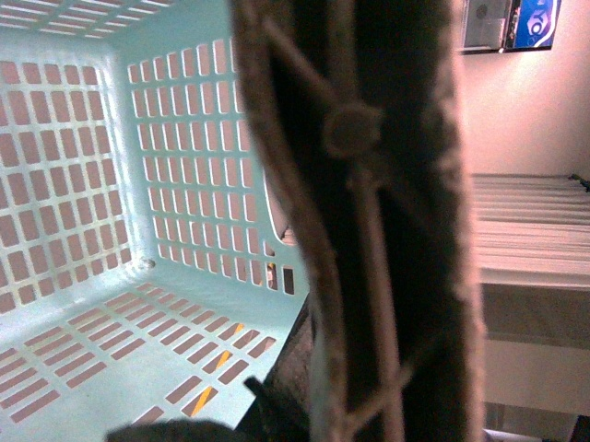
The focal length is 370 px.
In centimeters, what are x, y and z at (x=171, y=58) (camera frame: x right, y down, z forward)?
(-9.0, -12.3, 26.8)

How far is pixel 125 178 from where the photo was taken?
1.056ft

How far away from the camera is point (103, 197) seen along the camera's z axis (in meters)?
0.31

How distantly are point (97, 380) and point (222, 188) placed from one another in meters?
0.16

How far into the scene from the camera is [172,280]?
1.096ft

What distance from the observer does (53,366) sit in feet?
0.83

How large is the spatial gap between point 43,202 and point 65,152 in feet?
0.13

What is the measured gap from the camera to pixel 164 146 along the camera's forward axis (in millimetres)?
301

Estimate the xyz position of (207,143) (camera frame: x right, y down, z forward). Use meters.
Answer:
(-0.066, -0.063, 0.281)

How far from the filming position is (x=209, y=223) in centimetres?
30.6

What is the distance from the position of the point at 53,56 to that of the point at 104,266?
6.64 inches

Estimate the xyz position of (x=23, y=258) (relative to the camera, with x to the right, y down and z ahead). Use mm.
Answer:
(-199, 24, 268)

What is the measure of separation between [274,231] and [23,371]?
7.77 inches

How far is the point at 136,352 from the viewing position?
0.855 ft

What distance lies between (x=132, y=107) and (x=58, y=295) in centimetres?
16.4

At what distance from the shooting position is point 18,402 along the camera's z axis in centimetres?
22.9

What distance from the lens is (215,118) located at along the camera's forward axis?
27.1 cm

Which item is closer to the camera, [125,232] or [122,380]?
[122,380]

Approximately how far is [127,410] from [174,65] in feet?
0.77
